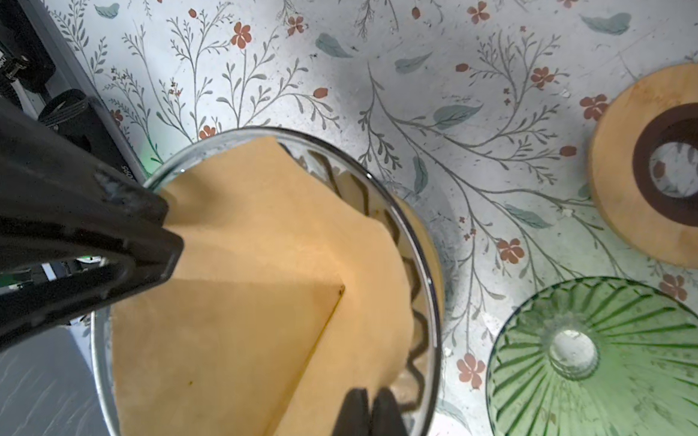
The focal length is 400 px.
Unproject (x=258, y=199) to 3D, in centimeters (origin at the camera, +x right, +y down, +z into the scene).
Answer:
(-3.0, -0.6, 13.6)

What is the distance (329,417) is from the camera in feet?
0.432

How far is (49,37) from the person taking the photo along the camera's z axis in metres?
0.375

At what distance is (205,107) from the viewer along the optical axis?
1.046ft

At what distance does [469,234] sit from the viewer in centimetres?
25.7

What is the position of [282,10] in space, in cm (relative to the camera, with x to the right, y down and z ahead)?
(-5.0, -14.9, 29.9)

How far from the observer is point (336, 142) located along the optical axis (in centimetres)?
28.5

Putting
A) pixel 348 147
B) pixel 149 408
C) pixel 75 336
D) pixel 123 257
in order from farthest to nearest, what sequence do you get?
pixel 75 336 → pixel 348 147 → pixel 149 408 → pixel 123 257

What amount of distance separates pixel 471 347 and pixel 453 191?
0.304 ft

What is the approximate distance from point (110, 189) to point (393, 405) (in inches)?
3.62

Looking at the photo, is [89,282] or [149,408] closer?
[89,282]

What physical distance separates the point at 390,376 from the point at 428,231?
0.538ft

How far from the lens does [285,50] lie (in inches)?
11.74

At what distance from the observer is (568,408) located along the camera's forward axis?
0.230 meters

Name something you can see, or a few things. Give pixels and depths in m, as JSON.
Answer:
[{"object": "green dripper", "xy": [619, 428], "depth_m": 0.227}]

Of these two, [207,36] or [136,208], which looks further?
[207,36]

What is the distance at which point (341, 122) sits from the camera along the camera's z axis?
11.19 inches

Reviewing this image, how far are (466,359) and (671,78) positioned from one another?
19.0cm
